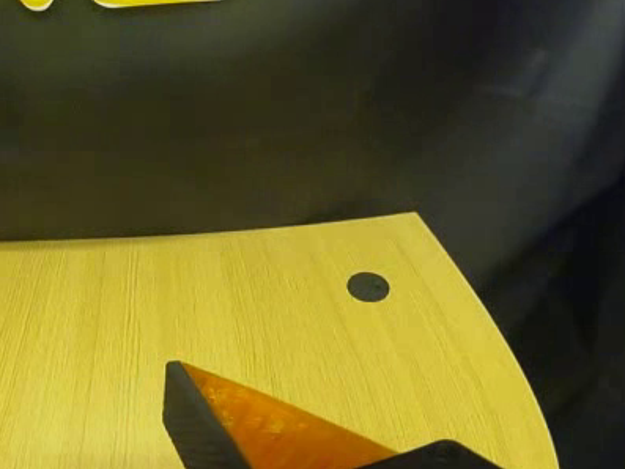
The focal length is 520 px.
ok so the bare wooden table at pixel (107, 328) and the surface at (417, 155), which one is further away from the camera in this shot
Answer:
The surface at (417, 155).
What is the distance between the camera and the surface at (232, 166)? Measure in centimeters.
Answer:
Roughly 59.1 cm.
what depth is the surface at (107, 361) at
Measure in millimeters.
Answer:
Roughly 482 mm.
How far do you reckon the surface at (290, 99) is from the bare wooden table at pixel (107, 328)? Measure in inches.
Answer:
Roughly 13.7 in.
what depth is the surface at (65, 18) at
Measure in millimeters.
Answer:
Roughly 390 mm.
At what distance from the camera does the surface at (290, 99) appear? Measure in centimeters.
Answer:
Roughly 54.2 cm.
